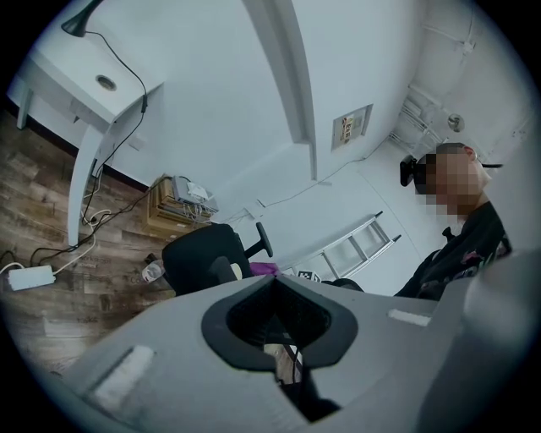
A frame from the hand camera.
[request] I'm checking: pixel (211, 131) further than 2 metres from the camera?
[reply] no
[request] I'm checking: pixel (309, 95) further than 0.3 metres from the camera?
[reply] yes
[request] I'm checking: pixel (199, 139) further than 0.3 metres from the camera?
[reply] yes
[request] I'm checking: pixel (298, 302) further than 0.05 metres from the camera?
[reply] yes
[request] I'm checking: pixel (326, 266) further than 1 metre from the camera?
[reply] yes
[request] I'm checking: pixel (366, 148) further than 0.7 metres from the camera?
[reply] yes
